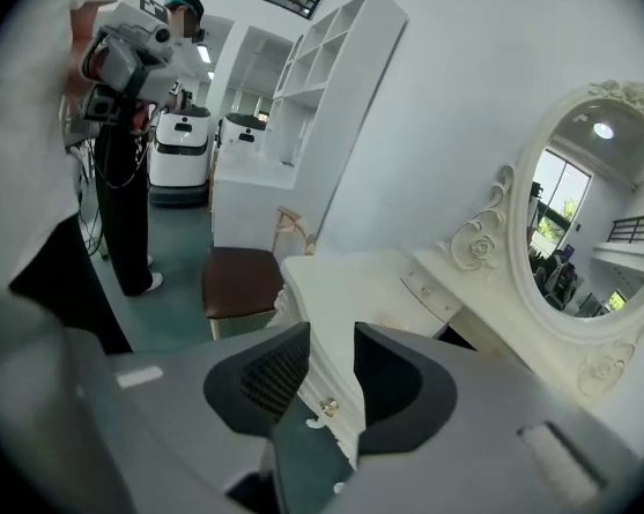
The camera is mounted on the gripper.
Input: Find the distance between pixel x=229, y=120 and pixel x=441, y=102. I need it in cm. A rough figure will do. Return JSON.
Output: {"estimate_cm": 198}
Input: What's the straight distance from pixel x=202, y=179 over to pixel x=471, y=262? I need it in cm. A rough figure will do. Return JSON.
Output: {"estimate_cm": 238}
Input: Is the gap between the camera and pixel x=202, y=179 smaller than 80 cm? Return JSON.
Output: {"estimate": false}
Input: What's the range from the camera to pixel x=260, y=123? I need it in cm. A rough figure will do. Return JSON.
Output: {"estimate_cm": 162}
Input: Camera distance of pixel x=229, y=120? I need it in cm. A rough figure will do. Return JSON.
Output: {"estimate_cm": 144}
Input: Give me the range from the camera to pixel x=471, y=262. I need it in cm. A rough figure will do. Return JSON.
Output: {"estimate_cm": 40}
